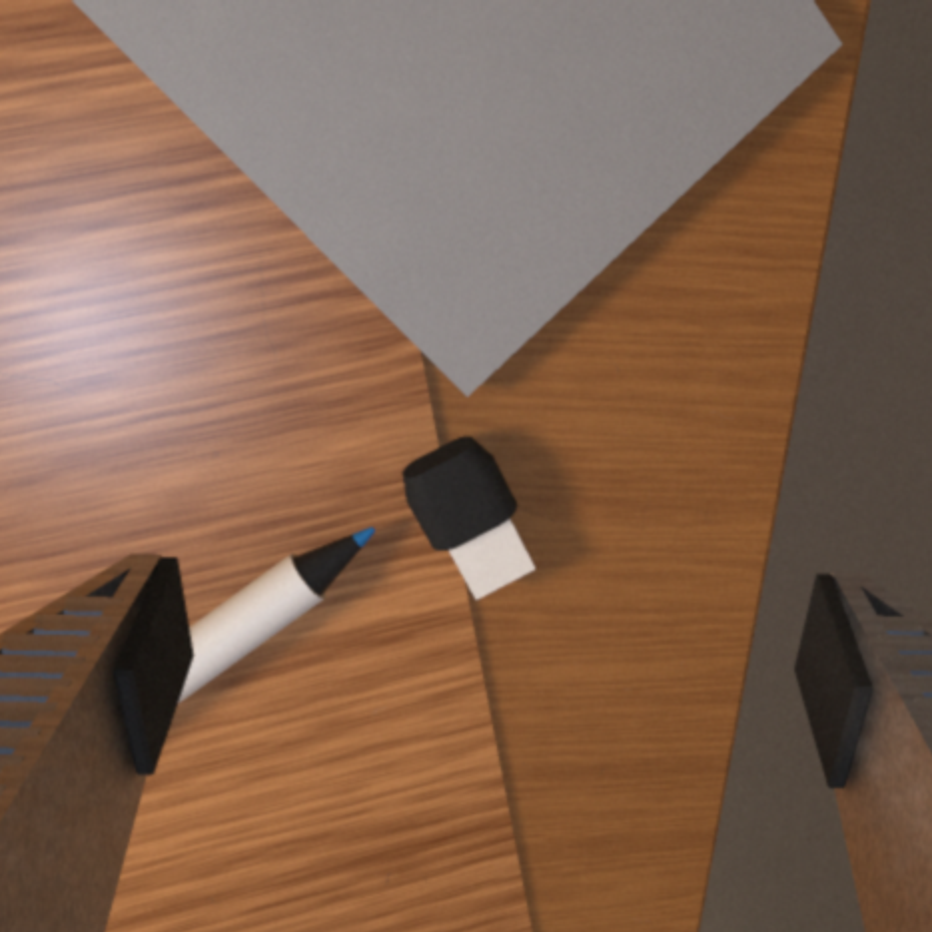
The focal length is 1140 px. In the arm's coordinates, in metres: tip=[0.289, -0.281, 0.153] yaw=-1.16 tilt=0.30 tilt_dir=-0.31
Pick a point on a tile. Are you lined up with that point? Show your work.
Tile: at (471, 132)
Going straight down, the gripper lands at: (400, 372)
Gap right in the picture ~ 0.013 m
Gap up in the picture ~ 0.051 m
Picture right, in the arm's axes = (cos(yaw), sin(yaw)) = (cos(-1.16), sin(-1.16)) = (0.399, -0.917)
Picture up, in the arm's axes = (-sin(yaw), cos(yaw)) = (0.917, 0.399)
Move = gap right * picture right + gap up * picture up = 0.013 * (0.399, -0.917) + 0.051 * (0.917, 0.399) = (0.052, 0.008) m
Goal = tip + move = (0.289, -0.281) + (0.052, 0.008) = (0.341, -0.273) m
Length of the move = sqrt(0.052**2 + 0.008**2) = 0.053 m
Lined up (within 0.02 m)? 0.053 >= 0.02, so no
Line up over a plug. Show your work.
Plug: at (467, 513)
Going straight down, the gripper lands at: (400, 372)
Gap right in the picture ~ 0.013 m
Gap up in the picture ~ -0.030 m
Picture right, in the arm's axes = (cos(yaw), sin(yaw)) = (cos(-1.16), sin(-1.16)) = (0.399, -0.917)
Picture up, in the arm's axes = (-sin(yaw), cos(yaw)) = (0.917, 0.399)
Move = gap right * picture right + gap up * picture up = 0.013 * (0.399, -0.917) + (-0.030) * (0.917, 0.399) = (-0.022, -0.024) m
Goal = tip + move = (0.289, -0.281) + (-0.022, -0.024) = (0.267, -0.305) m
Length of the move = sqrt((-0.022)**2 + (-0.024)**2) = 0.033 m
Already lined up (within 0.02 m)? 0.033 >= 0.02, so no
